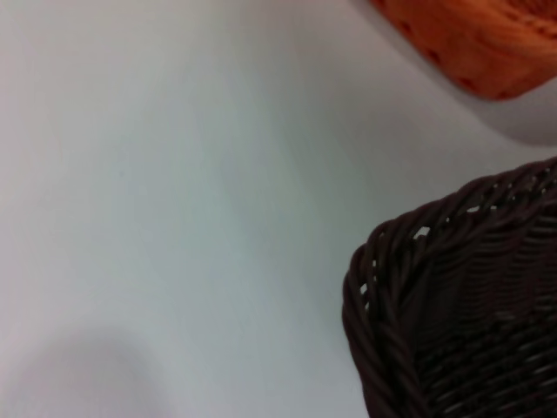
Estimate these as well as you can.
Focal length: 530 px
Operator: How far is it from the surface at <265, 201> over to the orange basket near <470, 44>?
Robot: roughly 12.3cm
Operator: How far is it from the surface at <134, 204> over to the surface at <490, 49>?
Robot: roughly 18.5cm
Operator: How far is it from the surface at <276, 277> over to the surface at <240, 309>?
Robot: roughly 2.4cm
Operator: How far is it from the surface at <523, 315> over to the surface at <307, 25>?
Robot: roughly 19.7cm
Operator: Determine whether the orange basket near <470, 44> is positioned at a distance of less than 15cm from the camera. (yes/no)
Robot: no
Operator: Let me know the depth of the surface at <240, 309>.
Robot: roughly 25.9cm
